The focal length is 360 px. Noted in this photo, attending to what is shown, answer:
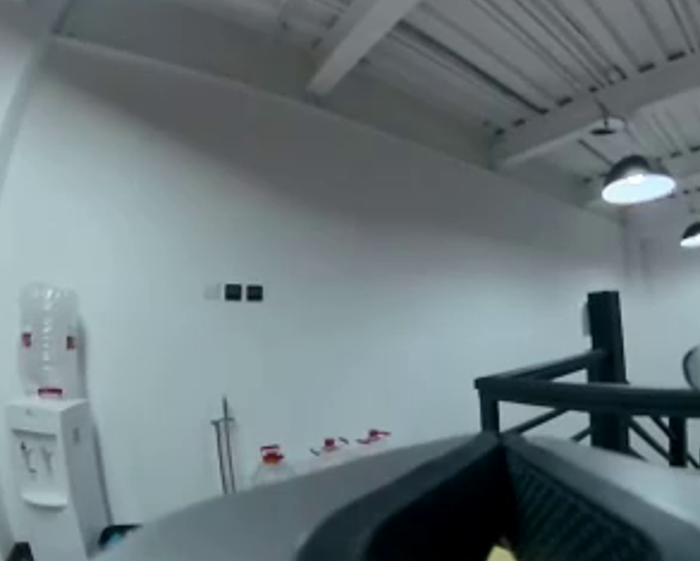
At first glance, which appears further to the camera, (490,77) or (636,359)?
(636,359)

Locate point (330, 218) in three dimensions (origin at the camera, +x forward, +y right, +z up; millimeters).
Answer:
(2318, -126, 385)

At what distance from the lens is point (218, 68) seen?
196.3cm

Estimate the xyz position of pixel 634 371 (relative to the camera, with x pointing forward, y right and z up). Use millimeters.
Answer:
(4160, 4099, -1468)

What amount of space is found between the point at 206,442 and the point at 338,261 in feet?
4.091

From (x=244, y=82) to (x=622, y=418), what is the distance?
9.371ft

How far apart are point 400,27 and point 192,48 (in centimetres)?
119.3

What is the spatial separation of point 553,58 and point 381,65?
1.164 m

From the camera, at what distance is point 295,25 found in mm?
1992

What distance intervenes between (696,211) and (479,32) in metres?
4.582

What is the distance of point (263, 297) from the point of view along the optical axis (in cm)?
209.9

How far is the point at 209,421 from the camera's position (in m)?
1.888

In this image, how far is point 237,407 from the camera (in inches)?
77.29

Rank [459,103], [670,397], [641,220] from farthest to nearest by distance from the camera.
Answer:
[641,220]
[459,103]
[670,397]

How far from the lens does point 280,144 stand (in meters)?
2.187

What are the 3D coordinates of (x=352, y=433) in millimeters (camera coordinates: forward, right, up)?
(2226, -22, -944)

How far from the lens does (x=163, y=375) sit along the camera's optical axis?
1818 millimetres

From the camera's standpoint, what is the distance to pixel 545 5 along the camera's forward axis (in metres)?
1.495

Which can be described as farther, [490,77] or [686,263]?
[686,263]

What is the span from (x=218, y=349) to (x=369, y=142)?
63.56 inches

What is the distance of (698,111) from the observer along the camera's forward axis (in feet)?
6.407

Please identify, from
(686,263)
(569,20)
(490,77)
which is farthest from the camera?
(686,263)

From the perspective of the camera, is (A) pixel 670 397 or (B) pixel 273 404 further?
(B) pixel 273 404
